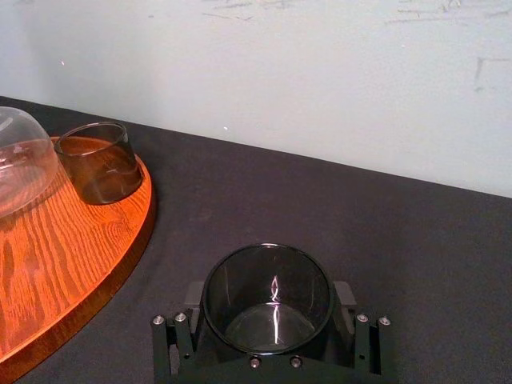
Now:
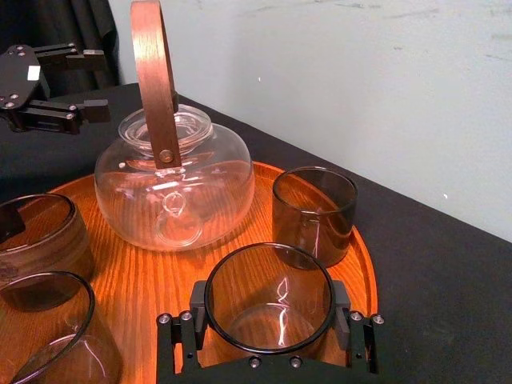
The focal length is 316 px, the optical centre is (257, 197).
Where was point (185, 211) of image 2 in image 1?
out of view
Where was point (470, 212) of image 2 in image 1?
[242, 135]
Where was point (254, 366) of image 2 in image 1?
on the gripper
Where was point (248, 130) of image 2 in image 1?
[67, 113]
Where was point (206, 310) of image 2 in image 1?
on the gripper
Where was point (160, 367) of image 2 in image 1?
on the gripper
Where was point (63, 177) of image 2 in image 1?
out of view
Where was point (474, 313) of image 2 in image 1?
[228, 197]
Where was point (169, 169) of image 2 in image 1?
out of view
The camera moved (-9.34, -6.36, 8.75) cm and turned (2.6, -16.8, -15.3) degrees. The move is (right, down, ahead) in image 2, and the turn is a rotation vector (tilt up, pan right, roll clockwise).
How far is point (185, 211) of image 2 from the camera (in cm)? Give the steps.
In image 1: out of view, so can't triangulate
Estimated depth ≈ 24.4 cm
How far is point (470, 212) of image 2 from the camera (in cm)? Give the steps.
In image 1: (242, 135)
Lens distortion: small
Corrected for the turn = (242, 135) rotated by (-2.6, 16.8, 15.3) degrees = (351, 159)
Parallax in x = 351 − 470 = -119 px
Pixels from centre = 351 − 257 = 94 px
Depth = (focal length × move right − pixels from centre × move ahead) ÷ parallax = (316 × (-9.34) − 94 × 8.75) ÷ (-119) = (-2951.44 − 822.5) ÷ (-119) = -3773.94 ÷ (-119) = 31.7 cm
